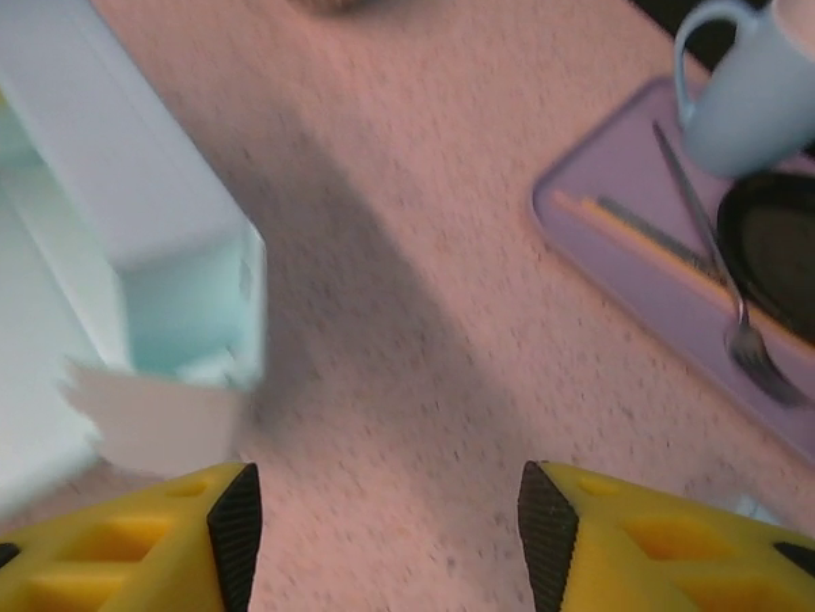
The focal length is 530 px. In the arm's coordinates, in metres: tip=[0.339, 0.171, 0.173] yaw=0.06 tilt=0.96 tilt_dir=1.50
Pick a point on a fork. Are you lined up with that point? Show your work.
Fork: pixel (743, 341)
Going straight down, the gripper lands at: (324, 542)
Error right in the picture ≈ 0.246 m
Error up in the picture ≈ 0.109 m
Picture right, in the arm's axes = (cos(yaw), sin(yaw)) = (cos(0.06), sin(0.06)) = (0.998, 0.060)
Picture up, in the arm's axes = (-sin(yaw), cos(yaw)) = (-0.060, 0.998)
Move = error right × picture right + error up × picture up = 0.246 × (0.998, 0.060) + 0.109 × (-0.060, 0.998) = (0.239, 0.124) m
New position = tip + move = (0.339, 0.171) + (0.239, 0.124) = (0.578, 0.295) m
Distance to move = √(0.239² + 0.124²) = 0.269 m
Lined up (within 0.02 m)? 0.269 ≥ 0.02, so no
